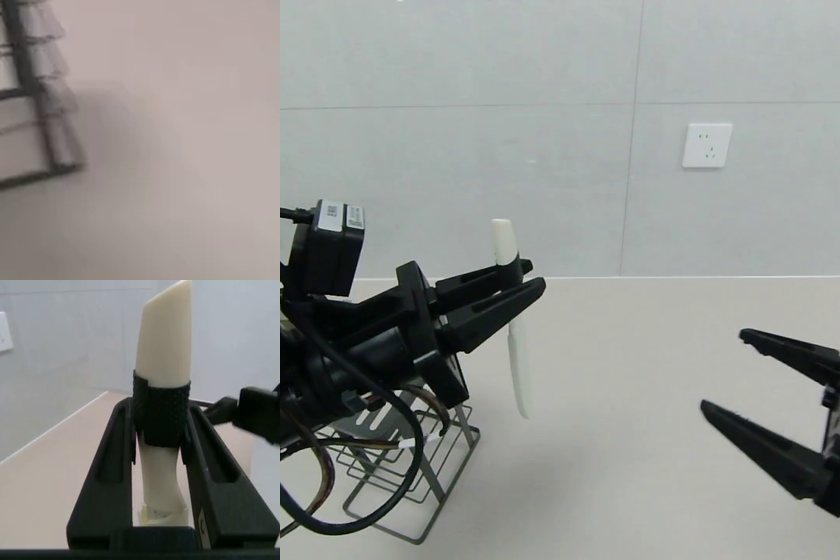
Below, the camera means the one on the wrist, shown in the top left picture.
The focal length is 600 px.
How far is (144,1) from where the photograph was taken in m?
0.59

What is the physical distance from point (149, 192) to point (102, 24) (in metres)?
0.21

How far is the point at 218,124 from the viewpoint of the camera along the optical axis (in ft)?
1.54

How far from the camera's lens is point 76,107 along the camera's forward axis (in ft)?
1.60

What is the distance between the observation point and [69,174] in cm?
43.8

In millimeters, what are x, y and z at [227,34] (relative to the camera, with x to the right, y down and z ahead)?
(76, -96, 553)

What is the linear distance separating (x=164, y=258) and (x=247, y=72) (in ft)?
0.63

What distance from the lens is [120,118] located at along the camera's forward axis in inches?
18.79

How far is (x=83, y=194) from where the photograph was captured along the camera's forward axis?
427mm

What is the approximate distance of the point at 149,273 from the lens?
1.258 ft

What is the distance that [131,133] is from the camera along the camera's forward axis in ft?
1.53

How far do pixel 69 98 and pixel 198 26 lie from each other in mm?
147

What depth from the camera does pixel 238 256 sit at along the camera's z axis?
39.2 cm

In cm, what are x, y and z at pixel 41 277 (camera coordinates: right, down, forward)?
(-6.3, 8.5, 38.2)

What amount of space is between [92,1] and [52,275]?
30.9cm

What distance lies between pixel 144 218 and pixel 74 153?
77 mm

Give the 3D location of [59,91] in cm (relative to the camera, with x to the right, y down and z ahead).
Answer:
(-6.8, -4.1, 50.3)
